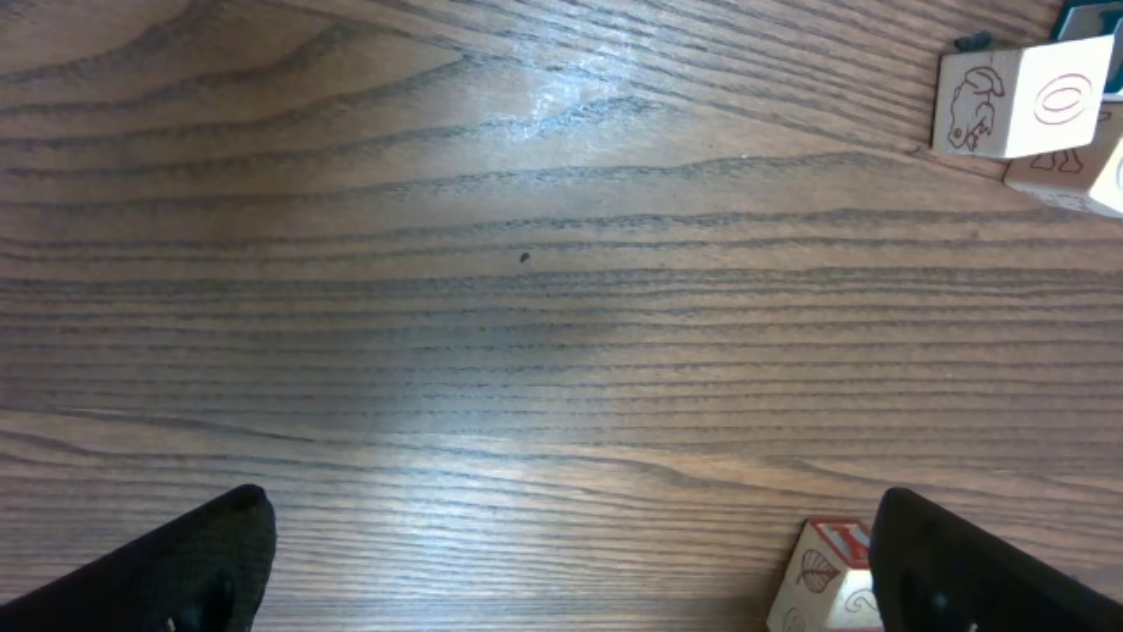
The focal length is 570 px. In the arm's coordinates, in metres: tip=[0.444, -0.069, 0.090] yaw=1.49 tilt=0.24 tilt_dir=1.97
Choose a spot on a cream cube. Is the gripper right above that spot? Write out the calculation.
Cream cube: at (1020, 95)
Going straight down, the gripper lands at: (496, 323)
Gap right in the picture: about 0.148 m
Gap up in the picture: about 0.070 m
Picture right, in the arm's axes = (cos(yaw), sin(yaw)) = (cos(1.49), sin(1.49)) = (0.081, 0.997)
Picture up, in the arm's axes = (-sin(yaw), cos(yaw)) = (-0.997, 0.081)
Move = gap right * picture right + gap up * picture up = 0.148 * (0.081, 0.997) + 0.070 * (-0.997, 0.081) = (-0.058, 0.153) m
Target = tip + move = (0.444, -0.069) + (-0.058, 0.153) = (0.386, 0.084) m
Distance to move = sqrt((-0.058)^2 + 0.153^2) = 0.164 m
Lined up (within 0.02 m)? 0.164 >= 0.02, so no
